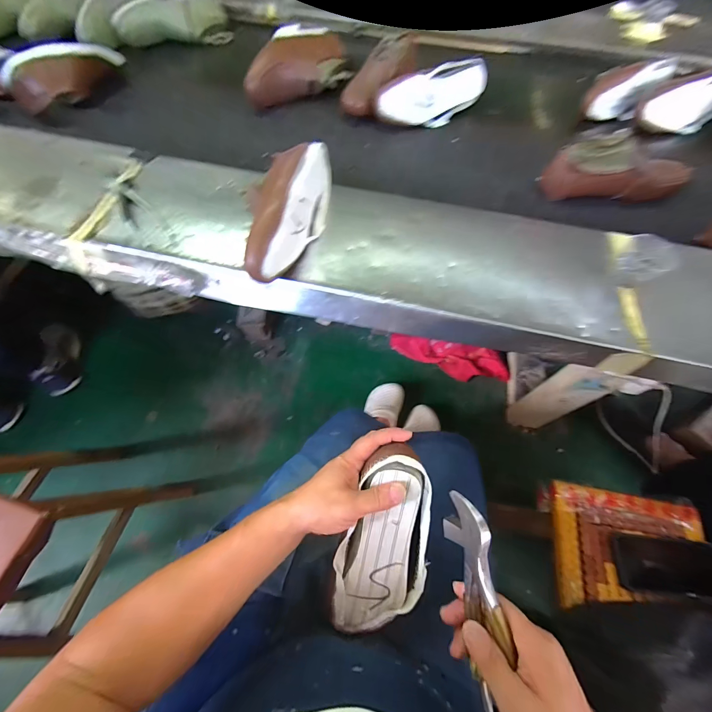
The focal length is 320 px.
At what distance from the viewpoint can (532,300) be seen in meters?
0.462

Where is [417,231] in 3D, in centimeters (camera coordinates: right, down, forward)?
(9.9, -20.0, 52.2)

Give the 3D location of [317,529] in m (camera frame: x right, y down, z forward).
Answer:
(-0.038, 0.171, 0.320)

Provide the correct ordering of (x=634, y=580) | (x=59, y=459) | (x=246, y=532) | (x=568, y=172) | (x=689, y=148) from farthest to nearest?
1. (x=634, y=580)
2. (x=59, y=459)
3. (x=689, y=148)
4. (x=568, y=172)
5. (x=246, y=532)

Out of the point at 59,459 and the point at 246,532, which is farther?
the point at 59,459

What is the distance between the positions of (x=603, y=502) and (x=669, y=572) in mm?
645

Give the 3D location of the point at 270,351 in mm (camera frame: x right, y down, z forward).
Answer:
(-315, -17, 1204)

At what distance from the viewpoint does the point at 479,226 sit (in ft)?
1.691

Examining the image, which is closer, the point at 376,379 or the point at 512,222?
the point at 512,222

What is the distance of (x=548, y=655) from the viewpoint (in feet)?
0.825

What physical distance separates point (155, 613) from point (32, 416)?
1121mm

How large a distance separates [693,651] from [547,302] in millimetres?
502

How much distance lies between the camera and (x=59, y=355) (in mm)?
1081

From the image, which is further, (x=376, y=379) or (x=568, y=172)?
(x=376, y=379)

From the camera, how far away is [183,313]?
1.228 metres

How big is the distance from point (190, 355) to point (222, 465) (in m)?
0.441

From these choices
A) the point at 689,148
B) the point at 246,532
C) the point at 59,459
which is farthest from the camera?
the point at 59,459

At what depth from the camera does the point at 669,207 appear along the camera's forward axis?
598 millimetres

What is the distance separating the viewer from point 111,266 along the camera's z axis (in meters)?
0.517

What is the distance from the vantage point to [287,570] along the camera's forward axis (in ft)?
1.365

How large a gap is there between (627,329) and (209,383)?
1.151 metres

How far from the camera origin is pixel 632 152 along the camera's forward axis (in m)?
0.551

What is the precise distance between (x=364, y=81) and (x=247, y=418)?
96.4 cm
